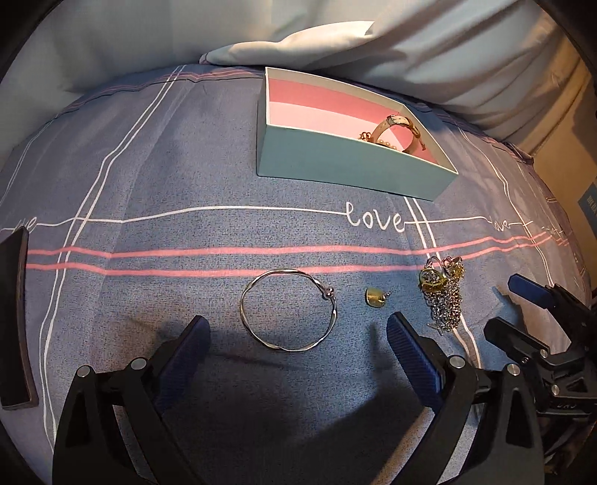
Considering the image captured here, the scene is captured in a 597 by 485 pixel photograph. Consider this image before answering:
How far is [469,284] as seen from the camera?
17.3 centimetres

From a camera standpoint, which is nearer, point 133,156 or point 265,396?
point 265,396

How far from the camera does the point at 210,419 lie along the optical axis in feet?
0.280

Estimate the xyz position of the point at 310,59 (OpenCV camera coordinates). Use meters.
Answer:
(0.017, -0.291, 0.259)

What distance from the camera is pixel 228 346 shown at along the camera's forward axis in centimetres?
10.9

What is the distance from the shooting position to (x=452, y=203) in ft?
0.744

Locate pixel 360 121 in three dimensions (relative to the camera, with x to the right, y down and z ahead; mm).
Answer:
(86, -181, 275)

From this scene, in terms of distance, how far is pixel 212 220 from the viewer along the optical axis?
5.79 inches

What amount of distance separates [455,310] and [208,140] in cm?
26.9

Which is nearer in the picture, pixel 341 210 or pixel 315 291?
pixel 315 291

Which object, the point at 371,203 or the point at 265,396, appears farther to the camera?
the point at 371,203

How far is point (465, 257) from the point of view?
0.189 metres

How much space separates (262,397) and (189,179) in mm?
162

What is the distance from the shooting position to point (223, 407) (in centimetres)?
9.1

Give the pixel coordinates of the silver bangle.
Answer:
(289, 309)

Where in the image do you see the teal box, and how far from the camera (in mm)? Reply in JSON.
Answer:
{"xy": [335, 168], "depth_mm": 177}

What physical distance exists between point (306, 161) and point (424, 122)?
33.4 cm

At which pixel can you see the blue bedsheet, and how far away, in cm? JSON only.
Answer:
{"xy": [149, 168], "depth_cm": 16.4}

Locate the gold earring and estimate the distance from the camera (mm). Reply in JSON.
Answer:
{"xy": [375, 297], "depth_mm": 140}

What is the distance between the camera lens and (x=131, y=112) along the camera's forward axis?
0.679ft

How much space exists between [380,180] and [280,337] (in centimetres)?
15.8
